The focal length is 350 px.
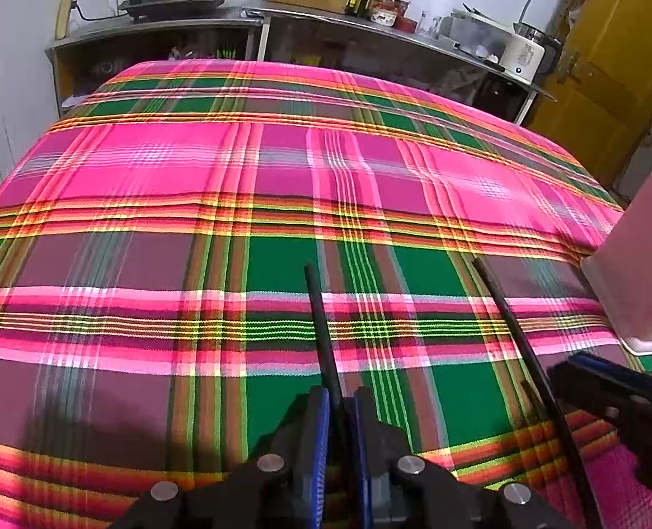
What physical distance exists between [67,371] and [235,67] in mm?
406

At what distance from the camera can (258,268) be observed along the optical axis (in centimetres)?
16.1

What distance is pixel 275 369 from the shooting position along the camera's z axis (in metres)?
0.128

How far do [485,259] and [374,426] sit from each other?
0.152 metres

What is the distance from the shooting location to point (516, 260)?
0.211m

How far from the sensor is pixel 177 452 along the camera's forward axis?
9.8 centimetres

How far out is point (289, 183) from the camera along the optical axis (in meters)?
0.210

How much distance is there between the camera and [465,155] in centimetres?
30.7

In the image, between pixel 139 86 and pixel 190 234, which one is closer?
pixel 190 234

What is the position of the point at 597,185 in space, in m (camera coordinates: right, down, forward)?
(0.451, -0.152, 0.437)

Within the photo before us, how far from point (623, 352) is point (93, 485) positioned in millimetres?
318

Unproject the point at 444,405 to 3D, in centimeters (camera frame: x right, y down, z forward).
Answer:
(5.0, 5.9, 13.0)

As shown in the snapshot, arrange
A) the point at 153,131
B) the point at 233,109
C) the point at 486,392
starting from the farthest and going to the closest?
the point at 233,109 → the point at 153,131 → the point at 486,392

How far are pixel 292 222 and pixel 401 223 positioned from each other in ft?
0.220

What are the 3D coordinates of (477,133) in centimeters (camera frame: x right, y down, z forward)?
(19.0, -17.5, 39.0)

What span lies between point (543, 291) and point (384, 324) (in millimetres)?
126

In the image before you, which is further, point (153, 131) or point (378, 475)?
point (153, 131)

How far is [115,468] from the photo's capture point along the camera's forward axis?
0.087 m

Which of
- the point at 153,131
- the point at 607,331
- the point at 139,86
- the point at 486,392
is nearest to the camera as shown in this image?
the point at 486,392

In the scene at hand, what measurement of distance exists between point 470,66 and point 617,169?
1123 mm

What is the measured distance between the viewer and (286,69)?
406 mm

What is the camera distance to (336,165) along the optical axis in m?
0.236
